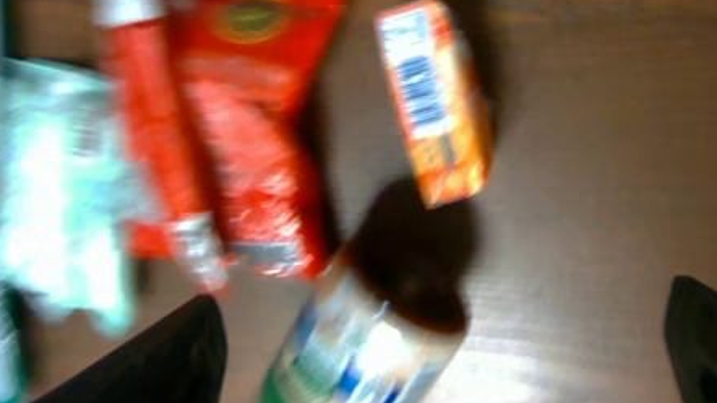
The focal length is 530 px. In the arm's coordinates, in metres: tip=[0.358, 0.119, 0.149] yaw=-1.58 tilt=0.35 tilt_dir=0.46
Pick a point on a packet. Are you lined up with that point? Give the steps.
Packet: at (427, 59)
Where the gripper would land: (488, 175)
Offset right in the picture ≈ -0.019 m
Offset up in the picture ≈ 0.053 m
Picture right, in the arm's axes = (cos(yaw), sin(yaw)) = (cos(-1.58), sin(-1.58)) = (-0.009, -1.000)
Picture up, in the arm's axes = (-sin(yaw), cos(yaw)) = (1.000, -0.009)
Move = offset right × picture right + offset up × picture up = -0.019 × (-0.009, -1.000) + 0.053 × (1.000, -0.009) = (0.053, 0.019) m
New position = tip + move = (0.358, 0.119) + (0.053, 0.019) = (0.411, 0.138) m
Length of the move = √(0.053² + 0.019²) = 0.056 m
Lined up (within 0.02 m)? 0.056 ≥ 0.02, so no
